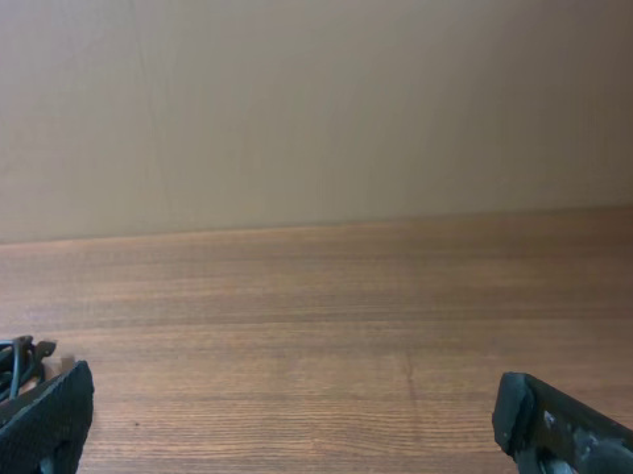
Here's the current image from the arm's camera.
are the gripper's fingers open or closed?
they're open, spread wide apart.
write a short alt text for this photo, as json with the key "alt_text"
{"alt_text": "a mostly bare brown wood-grain surface against a plain pale backdrop, with dark gripper fingers at the lower corners"}
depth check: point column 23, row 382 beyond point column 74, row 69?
no
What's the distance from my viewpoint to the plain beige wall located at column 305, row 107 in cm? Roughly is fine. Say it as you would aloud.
fifty-seven centimetres
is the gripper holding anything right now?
no, there's nothing held between its fingers.
